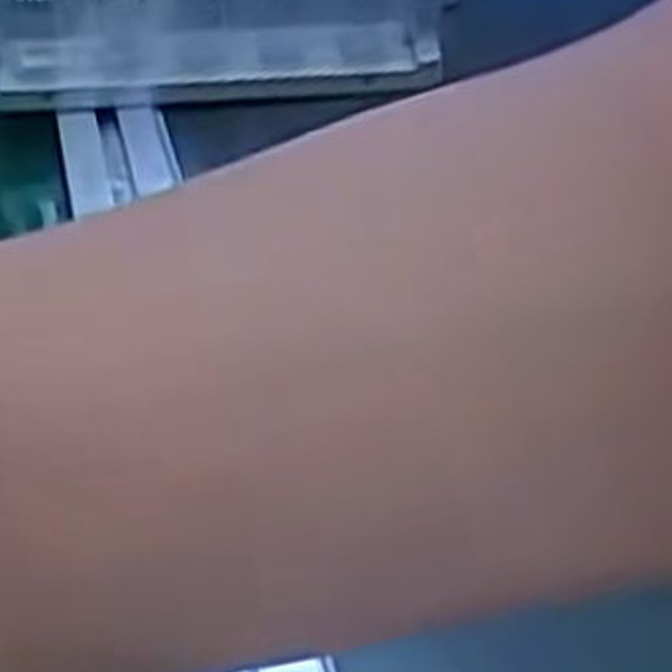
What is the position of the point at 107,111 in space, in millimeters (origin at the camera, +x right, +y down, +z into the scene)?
(-93, -91, 618)

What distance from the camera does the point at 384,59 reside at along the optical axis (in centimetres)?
62.7

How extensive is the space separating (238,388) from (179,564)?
28 mm

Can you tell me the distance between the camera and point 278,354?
196mm

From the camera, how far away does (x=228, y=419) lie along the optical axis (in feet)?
0.651

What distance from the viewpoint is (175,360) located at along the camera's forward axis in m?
0.199

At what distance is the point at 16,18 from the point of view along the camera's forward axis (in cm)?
61.2

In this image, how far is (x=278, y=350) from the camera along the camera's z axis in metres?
0.196

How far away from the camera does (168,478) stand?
0.203 meters

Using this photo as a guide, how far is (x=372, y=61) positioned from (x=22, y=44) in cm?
14.2

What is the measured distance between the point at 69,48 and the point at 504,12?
11.47 inches

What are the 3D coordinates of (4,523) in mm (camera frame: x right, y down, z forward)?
(-47, 26, 214)

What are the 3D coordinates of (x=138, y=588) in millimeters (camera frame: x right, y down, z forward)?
(-28, 35, 212)

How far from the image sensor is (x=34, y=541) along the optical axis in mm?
213

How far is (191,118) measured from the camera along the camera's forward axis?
0.619 m

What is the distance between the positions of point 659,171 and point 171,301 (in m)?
0.064
